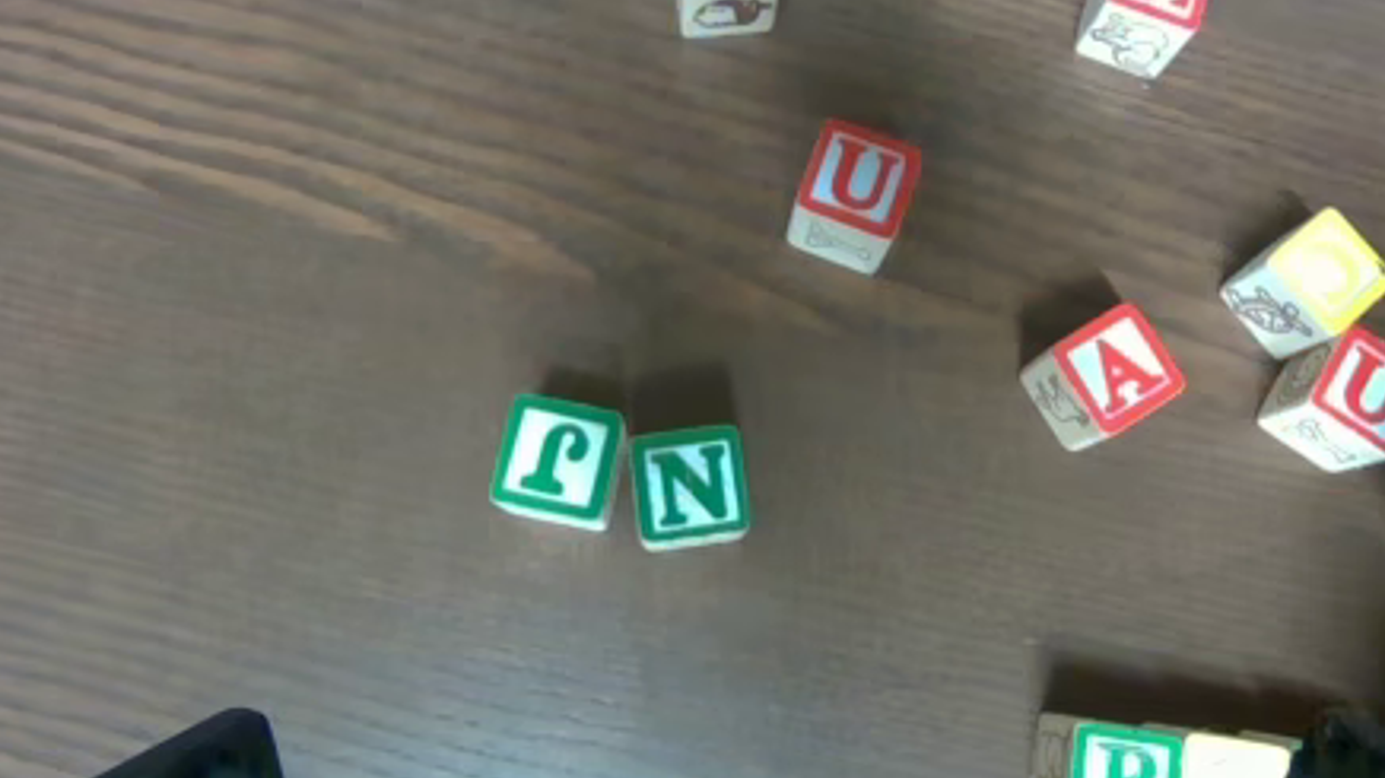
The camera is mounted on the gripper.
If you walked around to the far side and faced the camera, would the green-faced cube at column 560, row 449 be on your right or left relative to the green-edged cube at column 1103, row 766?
right
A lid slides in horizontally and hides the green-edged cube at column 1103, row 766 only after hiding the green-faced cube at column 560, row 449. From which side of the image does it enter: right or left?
left
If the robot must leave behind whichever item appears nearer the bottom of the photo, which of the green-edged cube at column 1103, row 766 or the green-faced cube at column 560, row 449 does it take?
the green-faced cube
